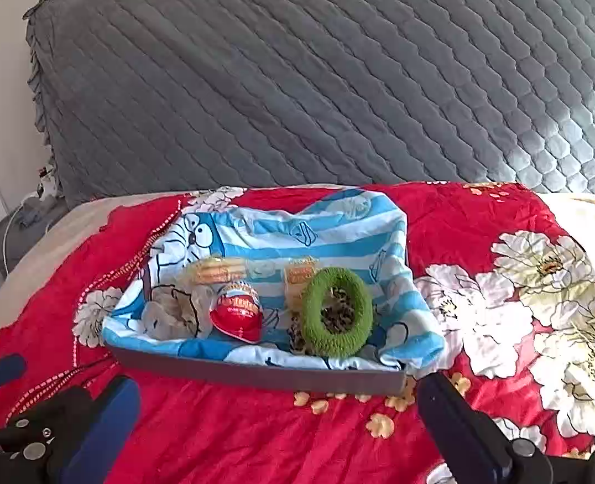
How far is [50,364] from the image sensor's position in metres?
0.31

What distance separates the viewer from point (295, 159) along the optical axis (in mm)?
649

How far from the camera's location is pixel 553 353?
0.800ft

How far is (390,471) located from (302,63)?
620 millimetres

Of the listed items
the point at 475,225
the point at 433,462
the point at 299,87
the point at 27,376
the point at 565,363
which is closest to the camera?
the point at 433,462

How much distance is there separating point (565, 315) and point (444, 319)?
5.72 inches

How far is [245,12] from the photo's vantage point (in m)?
0.54

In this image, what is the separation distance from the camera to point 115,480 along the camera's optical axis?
209 millimetres

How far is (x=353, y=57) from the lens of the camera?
21.61 inches

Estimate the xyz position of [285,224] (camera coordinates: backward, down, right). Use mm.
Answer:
(-441, -23, -15)

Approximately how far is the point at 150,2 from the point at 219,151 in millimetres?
385

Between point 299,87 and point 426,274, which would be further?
point 299,87

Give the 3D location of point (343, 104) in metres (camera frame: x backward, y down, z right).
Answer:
(-0.590, -0.256, 0.085)

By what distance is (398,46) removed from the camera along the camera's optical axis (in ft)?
1.72

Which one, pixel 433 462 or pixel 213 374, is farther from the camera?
pixel 213 374

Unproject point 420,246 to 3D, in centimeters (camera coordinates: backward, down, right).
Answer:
(-41.1, 0.4, 15.6)

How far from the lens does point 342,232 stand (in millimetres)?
410

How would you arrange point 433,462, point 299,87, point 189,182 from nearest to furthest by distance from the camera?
point 433,462
point 299,87
point 189,182

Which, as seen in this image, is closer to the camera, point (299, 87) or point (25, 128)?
point (299, 87)

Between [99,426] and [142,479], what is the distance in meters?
0.22

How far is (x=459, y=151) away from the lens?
1.913ft

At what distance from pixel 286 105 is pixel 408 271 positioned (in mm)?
431

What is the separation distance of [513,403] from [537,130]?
565 millimetres
